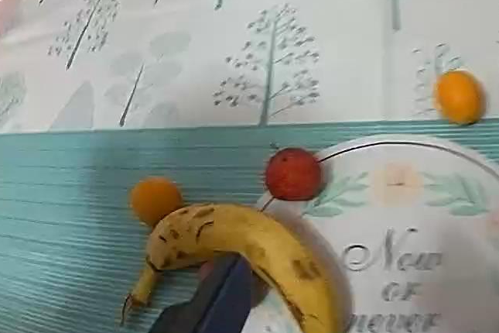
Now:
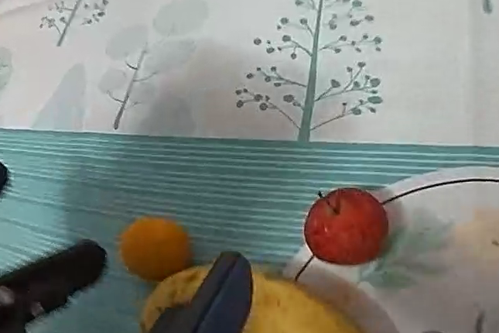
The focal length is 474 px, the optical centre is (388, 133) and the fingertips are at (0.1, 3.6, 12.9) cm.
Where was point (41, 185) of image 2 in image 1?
[60, 172]
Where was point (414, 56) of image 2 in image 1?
[342, 63]
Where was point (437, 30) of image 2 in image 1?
[359, 45]
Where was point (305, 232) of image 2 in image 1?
[264, 178]
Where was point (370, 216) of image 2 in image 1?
[310, 167]
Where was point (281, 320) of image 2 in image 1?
[248, 234]
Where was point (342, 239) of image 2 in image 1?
[289, 178]
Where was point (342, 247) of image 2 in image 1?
[289, 184]
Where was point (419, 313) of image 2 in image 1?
[346, 233]
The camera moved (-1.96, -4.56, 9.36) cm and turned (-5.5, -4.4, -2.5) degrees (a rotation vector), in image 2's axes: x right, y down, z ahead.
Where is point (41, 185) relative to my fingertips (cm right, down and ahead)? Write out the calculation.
Match in image 1: (60, 172)
Lens distortion: too large to triangulate
Depth ≈ 24.6 cm
Right of the camera ≈ -22.6 cm
Down from the camera ≈ 3.4 cm
From the fingertips = (right, down, depth) − fingertips = (-22.6, 3.4, 24.6) − (0.1, 3.6, 12.9) = (-22.7, -0.2, 11.7) cm
Would closing now pinch that exact spot? no
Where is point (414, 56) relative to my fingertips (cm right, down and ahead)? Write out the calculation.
Match in image 1: (342, 63)
Lens distortion: small
Without the rotation = (342, 63) rotated by (5.5, 4.4, 2.5) degrees = (382, 15)
Disparity in y = 15 − 56 = -41 px
Pixels from centre = 15 − 133 = -118 px
Depth = (focal length × move down − pixels from centre × move ahead) ÷ disparity = (474 × (-4.56) − (-118) × 9.36) ÷ (-41) = (-2161.44 − (-1104.48)) ÷ (-41) = -1056.96 ÷ (-41) = 25.8 cm
Right of the camera = (x − centre x) × depth ÷ focal length = (414 − 388) × 25.8 ÷ 474 = 1.4 cm
Down from the camera = (y − centre y) × depth ÷ focal length = (56 − 133) × 25.8 ÷ 474 = -4.2 cm
From the fingertips = (right, down, depth) − fingertips = (1.4, -4.2, 25.8) − (0.1, 3.6, 12.9) = (1.3, -7.8, 12.9) cm
Would closing now pinch that exact spot? no
